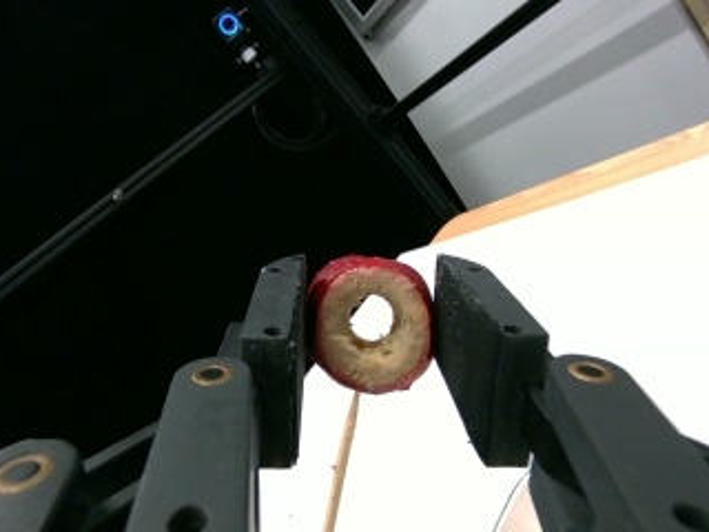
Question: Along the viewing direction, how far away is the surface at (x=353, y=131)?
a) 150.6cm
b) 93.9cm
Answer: a)

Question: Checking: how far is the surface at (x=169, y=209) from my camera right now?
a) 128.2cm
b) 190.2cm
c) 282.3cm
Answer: a)

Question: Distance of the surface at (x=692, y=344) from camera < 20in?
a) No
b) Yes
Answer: b)

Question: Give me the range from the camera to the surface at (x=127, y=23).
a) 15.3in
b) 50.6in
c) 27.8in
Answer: b)

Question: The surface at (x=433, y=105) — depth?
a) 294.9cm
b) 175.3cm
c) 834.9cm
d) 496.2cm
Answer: b)

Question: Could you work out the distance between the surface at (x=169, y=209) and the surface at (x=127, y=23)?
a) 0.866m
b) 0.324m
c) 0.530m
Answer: c)

